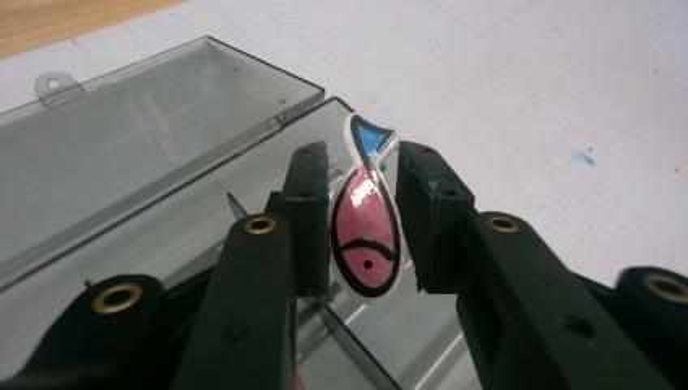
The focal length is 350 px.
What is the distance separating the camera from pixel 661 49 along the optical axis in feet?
0.96

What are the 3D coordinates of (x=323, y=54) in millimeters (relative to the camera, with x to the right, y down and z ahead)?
(-14, -97, 242)

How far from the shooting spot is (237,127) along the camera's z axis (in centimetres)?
20.1

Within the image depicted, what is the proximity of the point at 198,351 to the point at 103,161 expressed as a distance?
17.3 cm

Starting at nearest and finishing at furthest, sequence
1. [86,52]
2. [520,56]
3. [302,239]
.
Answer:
1. [302,239]
2. [86,52]
3. [520,56]

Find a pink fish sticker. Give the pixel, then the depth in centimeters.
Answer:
(367, 236), 9.2 centimeters

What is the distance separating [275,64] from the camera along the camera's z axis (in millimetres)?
231

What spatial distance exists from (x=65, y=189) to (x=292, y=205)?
154 mm

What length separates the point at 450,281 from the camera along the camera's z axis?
8.4 centimetres

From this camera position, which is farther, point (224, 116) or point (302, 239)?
point (224, 116)

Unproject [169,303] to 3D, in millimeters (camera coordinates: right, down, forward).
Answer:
(-32, 20, 64)

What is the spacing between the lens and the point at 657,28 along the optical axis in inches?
12.20

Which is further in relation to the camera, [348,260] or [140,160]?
[140,160]

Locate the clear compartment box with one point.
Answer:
[163, 163]

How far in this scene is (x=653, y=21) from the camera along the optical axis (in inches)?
12.44

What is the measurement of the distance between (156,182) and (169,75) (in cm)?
7.9

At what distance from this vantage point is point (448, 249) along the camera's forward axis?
8.1 cm

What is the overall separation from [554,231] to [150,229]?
205mm

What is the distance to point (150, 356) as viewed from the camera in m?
0.06
